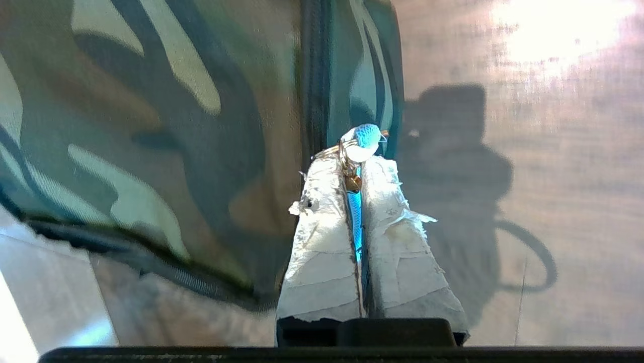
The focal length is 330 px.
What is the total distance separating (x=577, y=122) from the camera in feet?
0.742

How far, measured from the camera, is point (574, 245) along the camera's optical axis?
25.2 cm

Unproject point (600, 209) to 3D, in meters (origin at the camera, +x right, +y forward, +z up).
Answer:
(0.202, 0.236, -0.019)

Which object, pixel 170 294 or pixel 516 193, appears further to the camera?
pixel 170 294

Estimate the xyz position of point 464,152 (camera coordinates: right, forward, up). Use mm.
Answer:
(116, 268, 26)

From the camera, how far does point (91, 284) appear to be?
2.096ft

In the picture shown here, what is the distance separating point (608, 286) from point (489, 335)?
0.108 m

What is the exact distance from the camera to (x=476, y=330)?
0.314 metres

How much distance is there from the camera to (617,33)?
0.668ft

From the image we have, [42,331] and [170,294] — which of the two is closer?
[170,294]

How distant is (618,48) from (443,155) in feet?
0.417

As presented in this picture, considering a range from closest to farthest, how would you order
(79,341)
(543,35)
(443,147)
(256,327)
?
(543,35)
(443,147)
(256,327)
(79,341)

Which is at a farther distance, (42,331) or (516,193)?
(42,331)

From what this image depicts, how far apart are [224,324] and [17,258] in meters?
0.614

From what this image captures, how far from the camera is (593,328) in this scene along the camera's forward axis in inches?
10.49

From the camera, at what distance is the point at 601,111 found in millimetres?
218

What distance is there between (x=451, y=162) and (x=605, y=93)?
0.356 feet

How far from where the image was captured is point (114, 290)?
608 millimetres

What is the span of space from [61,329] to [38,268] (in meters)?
0.156

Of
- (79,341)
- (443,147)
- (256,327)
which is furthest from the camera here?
(79,341)

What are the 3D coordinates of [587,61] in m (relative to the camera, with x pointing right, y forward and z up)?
(0.174, 0.213, 0.081)

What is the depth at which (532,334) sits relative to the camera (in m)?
0.291

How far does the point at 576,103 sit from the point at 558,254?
11.9cm
